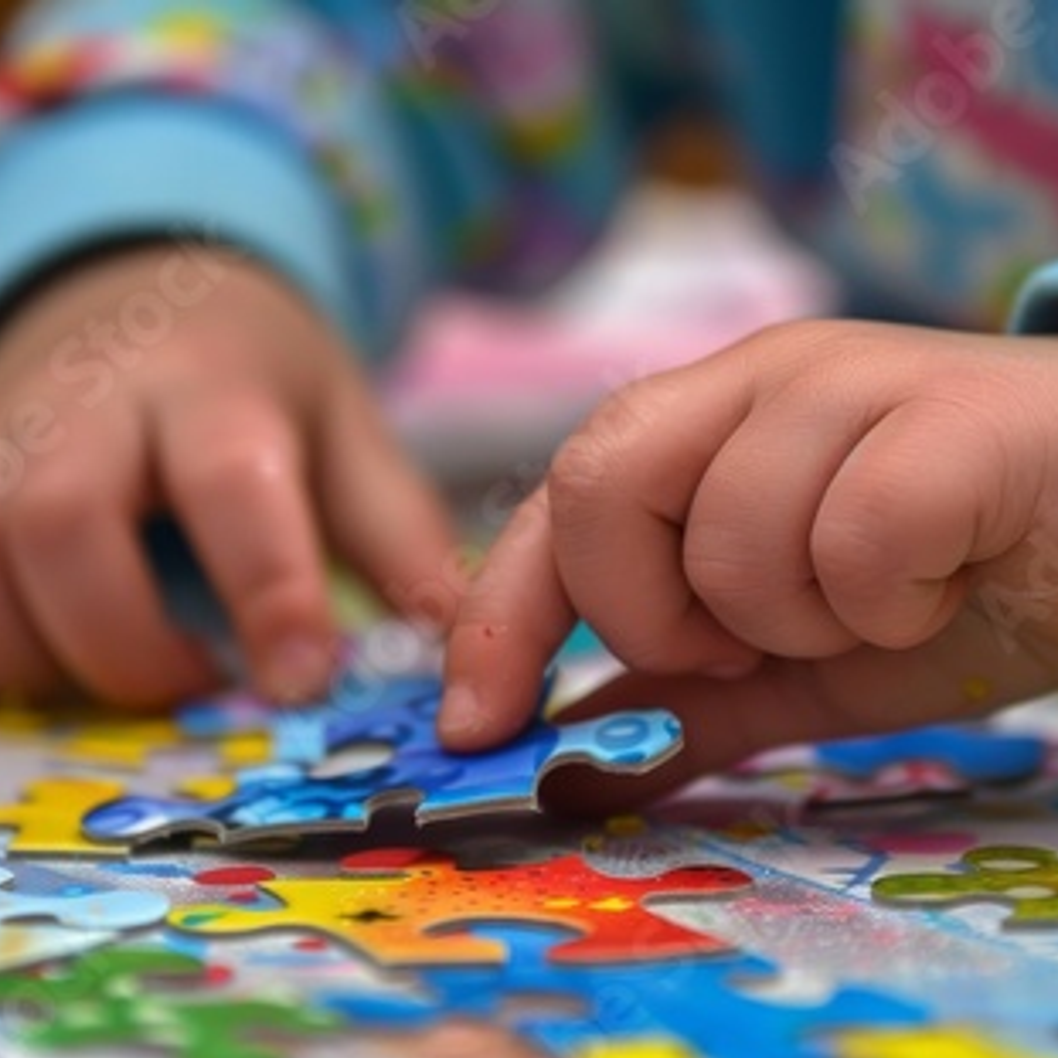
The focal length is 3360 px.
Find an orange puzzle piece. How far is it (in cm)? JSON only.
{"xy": [450, 899], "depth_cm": 36.9}
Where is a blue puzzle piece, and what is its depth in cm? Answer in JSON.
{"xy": [637, 1001], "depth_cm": 33.8}
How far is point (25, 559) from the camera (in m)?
0.49
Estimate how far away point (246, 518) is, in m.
0.48
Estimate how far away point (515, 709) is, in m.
0.40
